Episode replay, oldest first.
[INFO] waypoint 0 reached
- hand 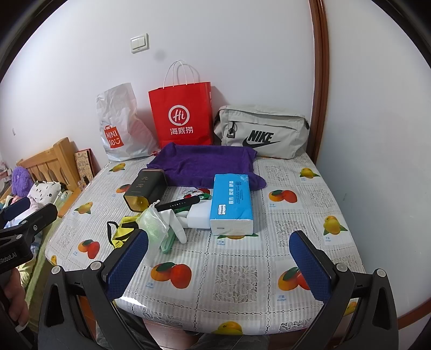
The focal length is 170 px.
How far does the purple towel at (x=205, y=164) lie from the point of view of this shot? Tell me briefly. Somewhere near 23.0 inches.
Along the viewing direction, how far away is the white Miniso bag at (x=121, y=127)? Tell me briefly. Depth: 20.9 inches.
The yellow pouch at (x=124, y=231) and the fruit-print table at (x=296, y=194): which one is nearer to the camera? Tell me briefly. The yellow pouch, it seems.
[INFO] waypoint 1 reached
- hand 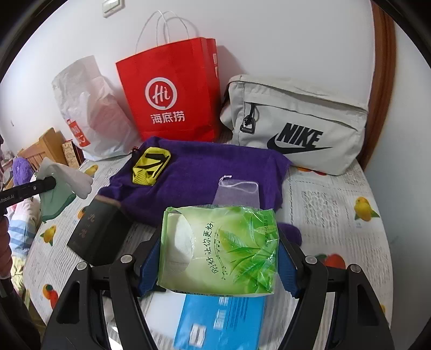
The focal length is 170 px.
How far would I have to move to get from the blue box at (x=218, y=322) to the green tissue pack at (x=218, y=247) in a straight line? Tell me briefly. Just about 4.2 inches.
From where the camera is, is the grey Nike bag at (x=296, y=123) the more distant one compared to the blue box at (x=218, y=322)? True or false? true
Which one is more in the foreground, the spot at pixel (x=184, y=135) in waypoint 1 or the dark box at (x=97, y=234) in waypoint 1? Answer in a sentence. That's the dark box at (x=97, y=234) in waypoint 1.
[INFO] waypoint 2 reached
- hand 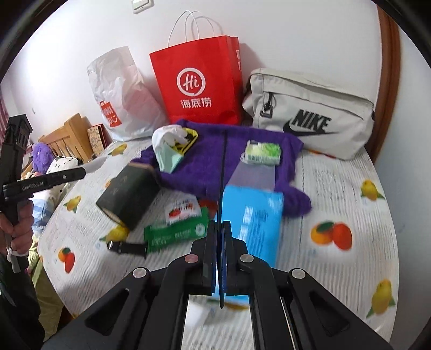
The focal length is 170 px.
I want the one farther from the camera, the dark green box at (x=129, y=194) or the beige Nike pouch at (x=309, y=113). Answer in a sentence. The beige Nike pouch is further away.
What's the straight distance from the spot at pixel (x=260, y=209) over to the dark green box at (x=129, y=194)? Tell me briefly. approx 8.6 inches
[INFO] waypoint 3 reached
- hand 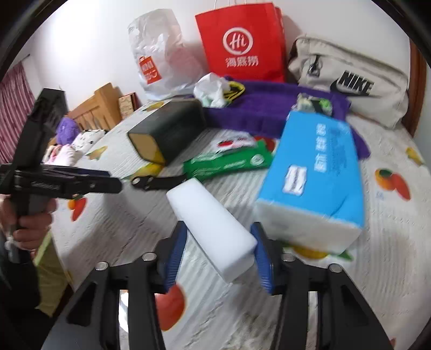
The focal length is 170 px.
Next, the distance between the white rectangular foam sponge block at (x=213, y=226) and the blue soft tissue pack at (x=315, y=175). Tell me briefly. Roughly 3.4 inches in a straight line.
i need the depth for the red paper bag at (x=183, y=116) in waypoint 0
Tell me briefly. 23.5 inches.
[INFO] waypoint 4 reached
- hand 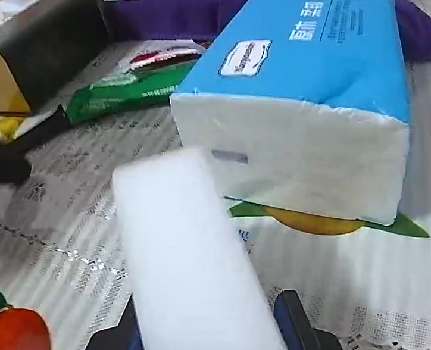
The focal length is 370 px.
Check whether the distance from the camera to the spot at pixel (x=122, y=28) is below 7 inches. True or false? false
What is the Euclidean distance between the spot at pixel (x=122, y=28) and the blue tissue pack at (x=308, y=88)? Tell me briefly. 9.8 inches or so.
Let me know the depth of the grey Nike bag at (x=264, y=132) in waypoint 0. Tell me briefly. Maybe 22.5 inches.
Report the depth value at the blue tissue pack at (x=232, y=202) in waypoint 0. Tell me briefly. 13.8 inches.
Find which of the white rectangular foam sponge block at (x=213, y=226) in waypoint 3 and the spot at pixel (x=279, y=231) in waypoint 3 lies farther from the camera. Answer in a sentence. The farther one is the spot at pixel (x=279, y=231) in waypoint 3.
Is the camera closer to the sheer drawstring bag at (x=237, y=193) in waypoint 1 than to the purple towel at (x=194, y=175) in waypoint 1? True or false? true
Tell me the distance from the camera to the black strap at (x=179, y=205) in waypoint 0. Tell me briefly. 15.3 inches, roughly.
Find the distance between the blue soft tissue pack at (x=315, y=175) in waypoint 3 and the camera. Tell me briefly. About 4.5 inches from the camera.
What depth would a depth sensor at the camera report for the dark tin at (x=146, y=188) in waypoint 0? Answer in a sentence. The depth is 15.6 inches.
